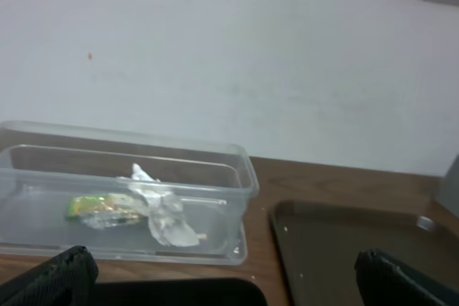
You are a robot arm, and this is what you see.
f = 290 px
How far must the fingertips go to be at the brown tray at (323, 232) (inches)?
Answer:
14.7
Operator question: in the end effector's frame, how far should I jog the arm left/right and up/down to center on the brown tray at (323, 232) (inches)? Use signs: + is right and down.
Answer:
5.8, 8.4
